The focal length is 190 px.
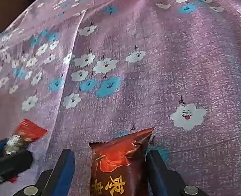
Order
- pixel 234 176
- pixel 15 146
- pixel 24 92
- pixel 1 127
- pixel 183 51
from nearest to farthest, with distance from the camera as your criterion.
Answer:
pixel 234 176, pixel 15 146, pixel 183 51, pixel 1 127, pixel 24 92

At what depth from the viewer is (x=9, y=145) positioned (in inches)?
5.94

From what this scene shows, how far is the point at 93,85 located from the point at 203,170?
0.433 feet

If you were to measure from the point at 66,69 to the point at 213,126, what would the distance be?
17.9 cm

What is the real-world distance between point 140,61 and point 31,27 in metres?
0.35

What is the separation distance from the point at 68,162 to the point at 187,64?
13.0 centimetres

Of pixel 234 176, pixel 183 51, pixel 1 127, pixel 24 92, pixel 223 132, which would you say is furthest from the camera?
pixel 24 92

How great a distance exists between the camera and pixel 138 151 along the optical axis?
107mm

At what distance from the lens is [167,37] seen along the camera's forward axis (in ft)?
0.65

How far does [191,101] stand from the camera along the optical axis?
14.4cm

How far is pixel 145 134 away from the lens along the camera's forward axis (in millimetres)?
118

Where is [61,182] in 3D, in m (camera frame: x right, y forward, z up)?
(-0.029, 0.087, -0.043)

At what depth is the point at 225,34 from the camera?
6.59 inches

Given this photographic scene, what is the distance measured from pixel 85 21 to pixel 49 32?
0.07m

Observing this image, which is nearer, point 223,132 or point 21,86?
point 223,132

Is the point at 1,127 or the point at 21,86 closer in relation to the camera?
the point at 1,127

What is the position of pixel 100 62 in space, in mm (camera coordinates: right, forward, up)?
(-23, 212, 40)

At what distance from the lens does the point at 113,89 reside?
181 mm

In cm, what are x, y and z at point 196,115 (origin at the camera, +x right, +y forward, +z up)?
(5.7, 13.5, -1.3)

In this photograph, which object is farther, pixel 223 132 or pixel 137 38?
pixel 137 38

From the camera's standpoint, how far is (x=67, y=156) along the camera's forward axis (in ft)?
0.35

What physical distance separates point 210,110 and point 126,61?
102 mm

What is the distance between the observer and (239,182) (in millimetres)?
95
